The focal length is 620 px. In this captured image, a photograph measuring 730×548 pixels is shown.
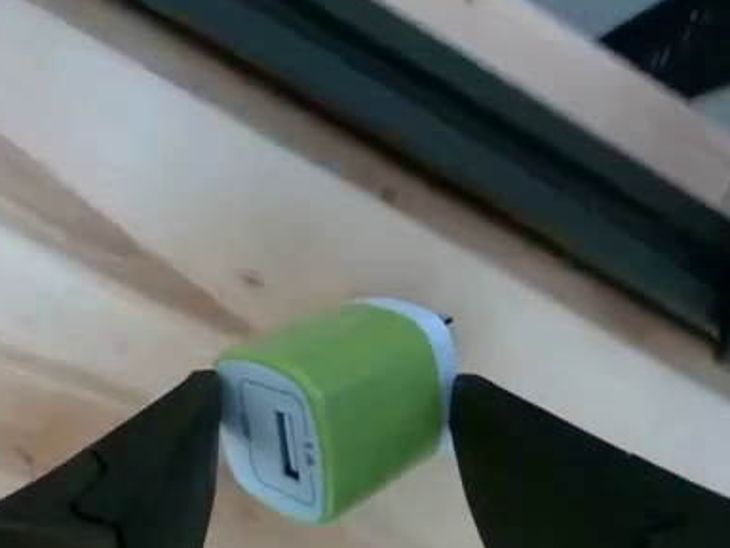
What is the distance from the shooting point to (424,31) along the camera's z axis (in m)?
0.115

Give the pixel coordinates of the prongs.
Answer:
[447, 320]

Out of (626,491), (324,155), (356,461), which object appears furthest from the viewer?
(324,155)

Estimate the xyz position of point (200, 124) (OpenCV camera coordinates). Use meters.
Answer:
(-0.033, -0.029, 0.119)

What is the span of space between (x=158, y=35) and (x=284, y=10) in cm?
2.6

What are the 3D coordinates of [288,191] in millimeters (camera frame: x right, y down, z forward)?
(-16, -17, 124)

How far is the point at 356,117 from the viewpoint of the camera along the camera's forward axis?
11.6cm

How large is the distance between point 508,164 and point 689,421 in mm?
76

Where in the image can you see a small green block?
(337,432)

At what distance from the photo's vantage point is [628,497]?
67mm

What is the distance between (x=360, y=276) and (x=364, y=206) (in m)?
0.014

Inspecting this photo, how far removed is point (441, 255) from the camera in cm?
13.4

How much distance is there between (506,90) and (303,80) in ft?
0.123

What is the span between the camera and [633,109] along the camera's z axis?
139 mm

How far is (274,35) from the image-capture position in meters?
0.112

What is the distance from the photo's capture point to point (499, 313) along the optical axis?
13.8 centimetres

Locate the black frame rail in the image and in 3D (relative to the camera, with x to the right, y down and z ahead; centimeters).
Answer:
(470, 130), at (1.9, -2.7, 11.9)

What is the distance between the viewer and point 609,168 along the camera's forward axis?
12.2 cm

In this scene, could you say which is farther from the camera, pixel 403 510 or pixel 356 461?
pixel 403 510

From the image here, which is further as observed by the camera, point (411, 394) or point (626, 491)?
point (411, 394)
